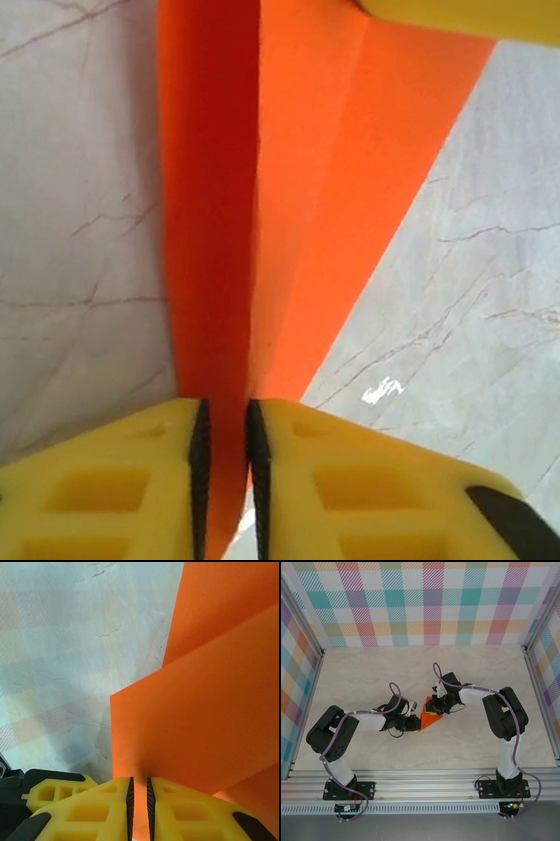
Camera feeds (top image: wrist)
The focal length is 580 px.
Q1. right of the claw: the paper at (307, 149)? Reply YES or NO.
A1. YES

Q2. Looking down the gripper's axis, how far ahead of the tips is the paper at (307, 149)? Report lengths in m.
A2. 0.025 m

